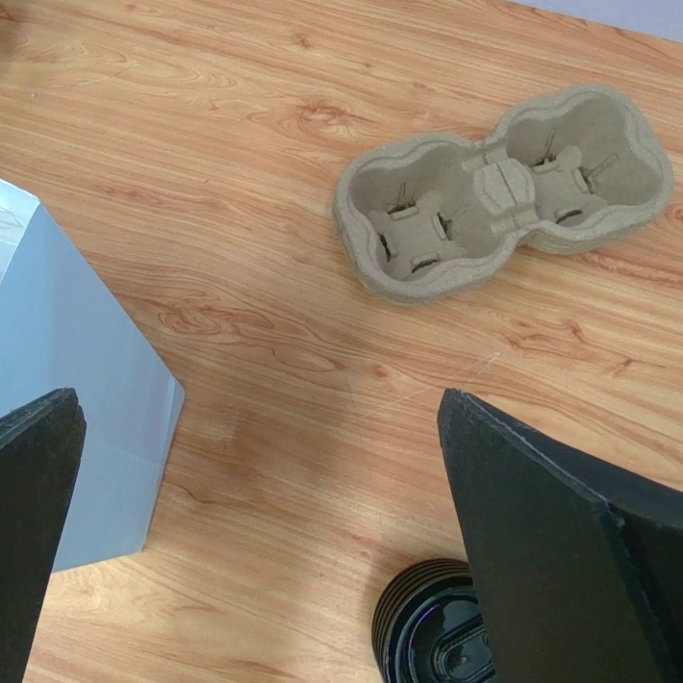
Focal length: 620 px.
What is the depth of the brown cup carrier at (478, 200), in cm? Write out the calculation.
Real span ≈ 21.7 cm
Edge pixels: (345, 243), (659, 142)
Apparent span = sqrt((659 - 345)^2 + (243 - 142)^2) = 330 px
Distance = focal length * real span / apparent span = 620 * 21.7 / 330 = 40.8 cm
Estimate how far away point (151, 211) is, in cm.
46.9
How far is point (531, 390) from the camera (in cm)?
42.3
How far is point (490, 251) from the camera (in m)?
0.404
